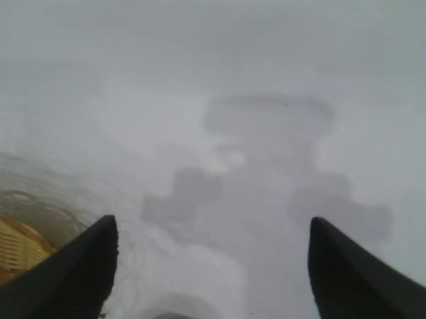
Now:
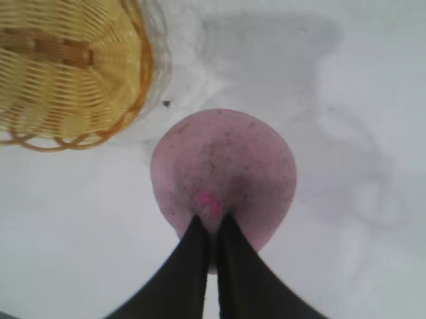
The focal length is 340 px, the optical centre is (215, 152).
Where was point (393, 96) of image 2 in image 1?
[299, 302]
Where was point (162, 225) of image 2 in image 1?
out of view
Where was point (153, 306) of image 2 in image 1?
on the gripper
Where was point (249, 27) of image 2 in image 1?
[167, 246]
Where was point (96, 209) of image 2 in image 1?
out of view
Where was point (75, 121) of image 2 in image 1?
out of view
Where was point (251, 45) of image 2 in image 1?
[171, 261]
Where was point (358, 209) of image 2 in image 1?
out of view
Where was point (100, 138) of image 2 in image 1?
out of view
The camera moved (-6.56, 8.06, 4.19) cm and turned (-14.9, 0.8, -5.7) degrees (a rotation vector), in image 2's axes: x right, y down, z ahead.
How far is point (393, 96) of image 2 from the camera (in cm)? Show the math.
Same point in image 1: (299, 302)
Lens distortion: small
Without the rotation = (299, 302) rotated by (14.9, -0.8, 5.7) degrees = (278, 212)
Parallax in y = 212 - 96 = 116 px
Pixels from centre = 212 - 152 = 60 px
Depth = (focal length × move down - pixels from centre × move ahead) / parallax = (340 × 8.06 - 60 × 4.19) / 116 = (2740.4 - 251.4) / 116 = 2489 / 116 = 21.5 cm
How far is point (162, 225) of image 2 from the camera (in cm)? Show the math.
Same point in image 1: out of view, so can't triangulate
Depth ≈ 26.7 cm
